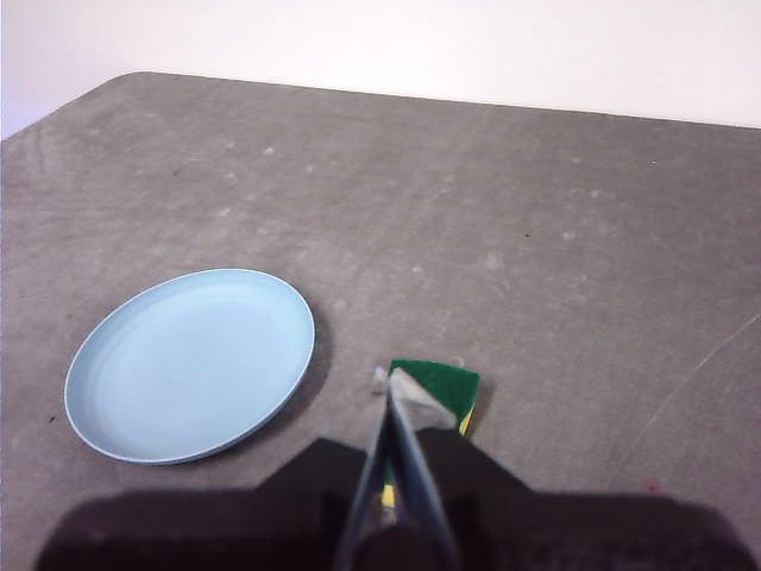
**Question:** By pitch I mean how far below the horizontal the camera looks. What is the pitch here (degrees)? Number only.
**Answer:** 43

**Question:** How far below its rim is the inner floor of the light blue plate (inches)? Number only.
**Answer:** 0.9

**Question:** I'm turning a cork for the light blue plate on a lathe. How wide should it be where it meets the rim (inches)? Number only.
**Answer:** 7.0

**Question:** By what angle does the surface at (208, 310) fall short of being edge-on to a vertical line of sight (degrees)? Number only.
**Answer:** 84

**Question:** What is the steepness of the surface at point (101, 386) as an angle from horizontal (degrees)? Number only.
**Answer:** 28

